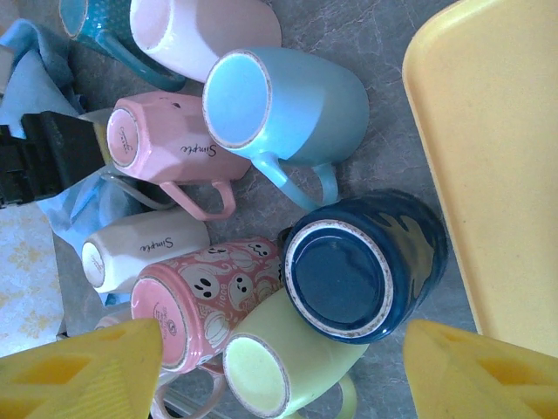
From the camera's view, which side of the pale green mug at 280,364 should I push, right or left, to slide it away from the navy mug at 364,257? Right
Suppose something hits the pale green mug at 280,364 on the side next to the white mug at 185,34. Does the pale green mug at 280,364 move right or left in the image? Right
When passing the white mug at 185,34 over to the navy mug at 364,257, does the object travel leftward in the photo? No
